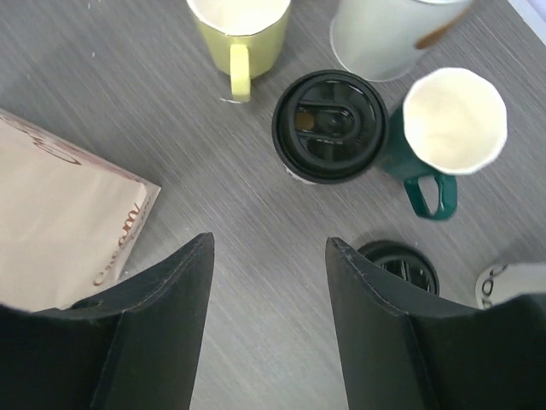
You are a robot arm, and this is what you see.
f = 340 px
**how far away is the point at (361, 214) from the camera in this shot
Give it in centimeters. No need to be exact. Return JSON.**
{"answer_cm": 36}

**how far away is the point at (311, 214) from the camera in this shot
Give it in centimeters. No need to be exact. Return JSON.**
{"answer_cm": 36}

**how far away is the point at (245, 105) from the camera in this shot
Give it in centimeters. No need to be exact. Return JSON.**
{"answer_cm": 37}

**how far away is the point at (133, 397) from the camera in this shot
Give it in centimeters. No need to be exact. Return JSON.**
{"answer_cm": 7}

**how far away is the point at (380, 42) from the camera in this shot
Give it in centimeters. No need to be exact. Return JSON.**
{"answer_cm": 30}

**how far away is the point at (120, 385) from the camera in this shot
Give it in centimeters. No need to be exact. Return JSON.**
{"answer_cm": 6}

